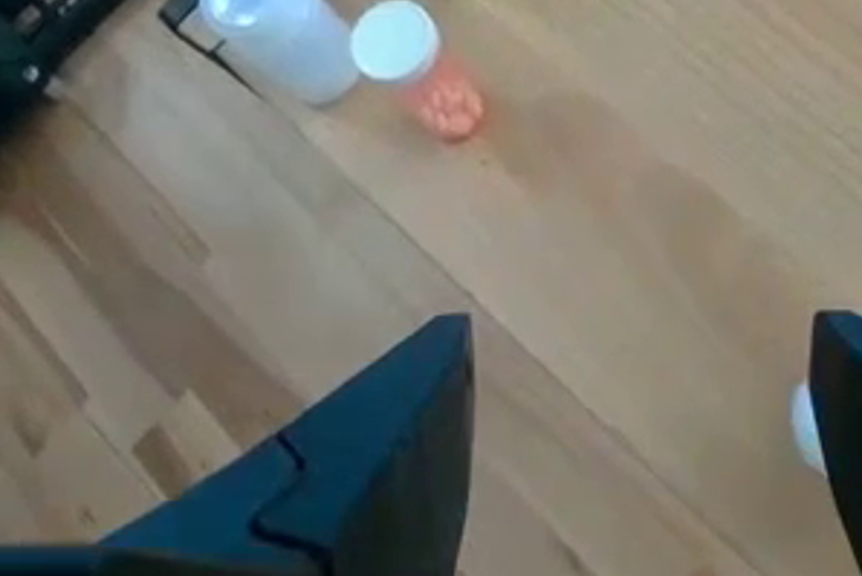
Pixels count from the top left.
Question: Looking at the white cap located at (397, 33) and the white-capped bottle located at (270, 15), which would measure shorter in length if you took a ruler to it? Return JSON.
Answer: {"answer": "white cap"}

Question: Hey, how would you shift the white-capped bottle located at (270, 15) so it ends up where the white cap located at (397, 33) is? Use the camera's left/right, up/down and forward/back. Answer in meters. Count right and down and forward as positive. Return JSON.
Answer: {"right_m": 0.045, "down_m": 0.009, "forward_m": -0.019}

